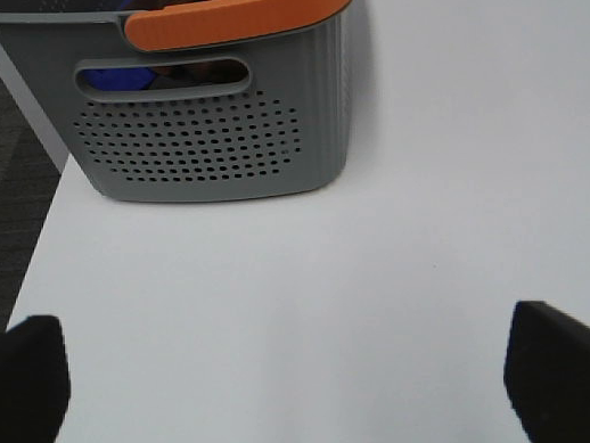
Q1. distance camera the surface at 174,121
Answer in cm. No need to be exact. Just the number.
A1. 40

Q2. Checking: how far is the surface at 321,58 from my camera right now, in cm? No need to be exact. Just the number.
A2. 37

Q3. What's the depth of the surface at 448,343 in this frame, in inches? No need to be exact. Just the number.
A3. 15

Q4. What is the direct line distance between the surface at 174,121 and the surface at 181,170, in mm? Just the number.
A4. 55

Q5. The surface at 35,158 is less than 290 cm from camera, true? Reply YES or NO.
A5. YES

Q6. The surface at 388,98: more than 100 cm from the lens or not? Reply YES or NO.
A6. NO

